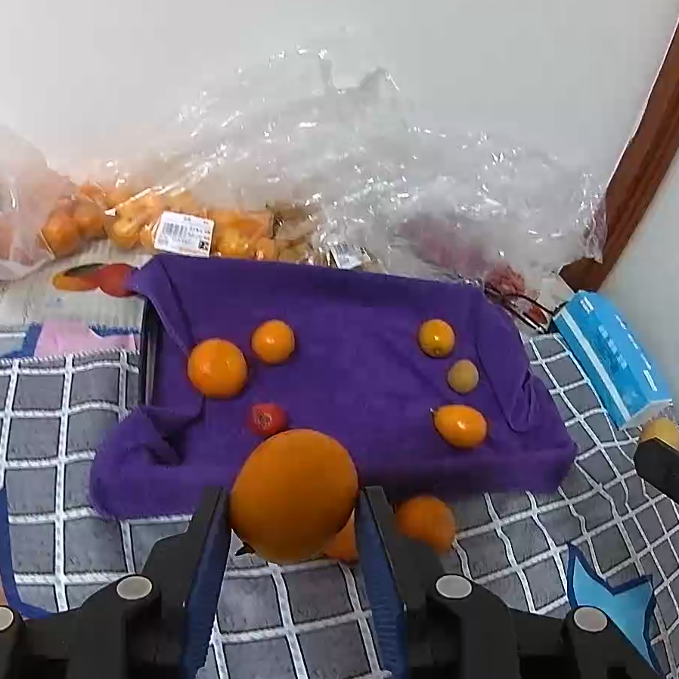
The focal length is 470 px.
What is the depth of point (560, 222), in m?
0.51
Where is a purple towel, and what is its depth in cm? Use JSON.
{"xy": [356, 379], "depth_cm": 36.8}
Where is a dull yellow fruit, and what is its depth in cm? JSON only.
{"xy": [460, 376], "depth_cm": 37.6}
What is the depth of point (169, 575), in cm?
8.2
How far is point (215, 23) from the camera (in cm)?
34.8
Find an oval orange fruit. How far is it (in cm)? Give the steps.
Position in the image: (292, 496)
Edges: (245, 541), (341, 446)
Span in the image = sqrt((341 - 245)**2 + (541 - 446)**2) = 135 px
Actual span ~ 3.4 cm
Distance from the camera = focal length * actual span / span in the image = 470 * 3.4 / 135 = 11.8 cm
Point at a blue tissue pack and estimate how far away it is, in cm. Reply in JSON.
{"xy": [633, 390], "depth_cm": 39.0}
